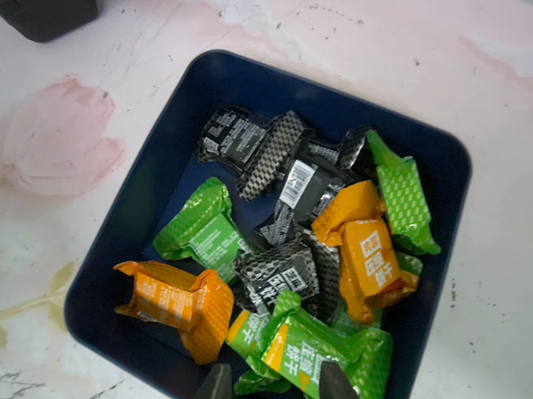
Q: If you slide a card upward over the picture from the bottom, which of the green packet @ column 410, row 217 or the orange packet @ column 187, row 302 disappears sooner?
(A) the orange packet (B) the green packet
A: (A)
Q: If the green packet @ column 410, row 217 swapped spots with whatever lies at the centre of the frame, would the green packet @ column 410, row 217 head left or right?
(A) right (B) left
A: (B)
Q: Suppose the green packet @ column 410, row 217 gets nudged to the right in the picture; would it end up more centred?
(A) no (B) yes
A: (A)
